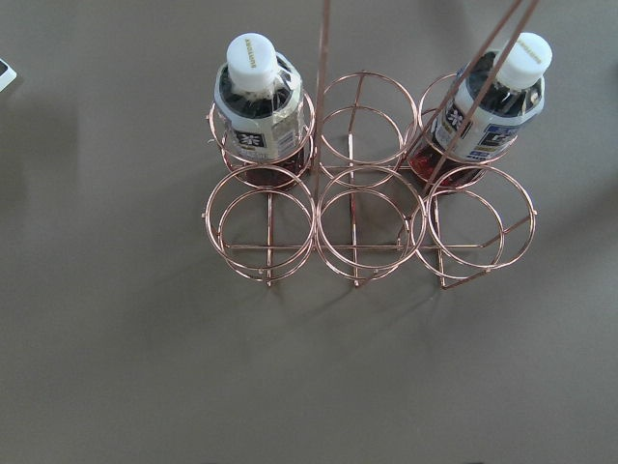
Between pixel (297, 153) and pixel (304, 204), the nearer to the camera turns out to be pixel (297, 153).
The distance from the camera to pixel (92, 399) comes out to 42.4 centimetres.
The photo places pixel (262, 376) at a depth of 43.2 centimetres.
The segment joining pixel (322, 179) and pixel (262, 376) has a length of 21.1 centimetres.
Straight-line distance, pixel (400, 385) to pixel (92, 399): 29.3 centimetres.
